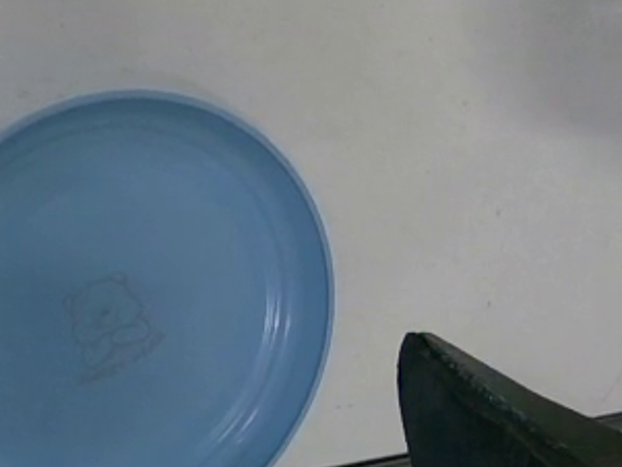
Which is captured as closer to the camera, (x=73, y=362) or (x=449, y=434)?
(x=449, y=434)

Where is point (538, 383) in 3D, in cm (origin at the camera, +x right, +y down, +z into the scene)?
(13.9, 9.3, 52.2)

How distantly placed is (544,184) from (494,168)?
0.140 feet

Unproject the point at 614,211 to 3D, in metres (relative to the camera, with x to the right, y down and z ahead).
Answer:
(0.187, -0.013, 0.533)

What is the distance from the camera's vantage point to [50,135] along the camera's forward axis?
11.93 inches

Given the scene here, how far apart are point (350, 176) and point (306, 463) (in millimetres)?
151

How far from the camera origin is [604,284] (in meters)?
0.540

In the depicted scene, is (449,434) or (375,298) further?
(375,298)

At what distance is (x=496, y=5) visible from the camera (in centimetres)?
44.4

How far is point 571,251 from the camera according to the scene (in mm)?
515

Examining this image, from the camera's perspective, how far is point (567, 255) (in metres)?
0.514

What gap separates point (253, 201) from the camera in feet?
1.194

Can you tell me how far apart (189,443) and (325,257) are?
0.352ft

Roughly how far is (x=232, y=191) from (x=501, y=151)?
0.581ft

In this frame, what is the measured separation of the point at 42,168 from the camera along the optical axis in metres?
0.308

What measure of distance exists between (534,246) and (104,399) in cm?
27.3

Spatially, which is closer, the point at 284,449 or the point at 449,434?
the point at 449,434

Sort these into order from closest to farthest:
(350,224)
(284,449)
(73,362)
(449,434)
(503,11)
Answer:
(449,434) < (73,362) < (284,449) < (350,224) < (503,11)

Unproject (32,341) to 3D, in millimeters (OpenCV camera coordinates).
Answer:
(-115, 45, 321)

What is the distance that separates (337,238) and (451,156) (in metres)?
0.082

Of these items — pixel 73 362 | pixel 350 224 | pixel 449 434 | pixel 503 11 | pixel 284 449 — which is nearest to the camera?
pixel 449 434

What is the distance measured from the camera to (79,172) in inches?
12.54

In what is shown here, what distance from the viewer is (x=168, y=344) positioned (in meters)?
0.359
